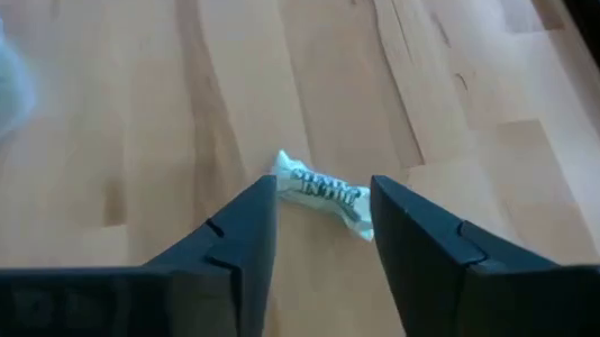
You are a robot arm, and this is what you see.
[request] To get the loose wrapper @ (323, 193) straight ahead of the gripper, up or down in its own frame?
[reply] down
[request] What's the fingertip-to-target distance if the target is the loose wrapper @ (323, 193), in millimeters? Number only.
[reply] 56
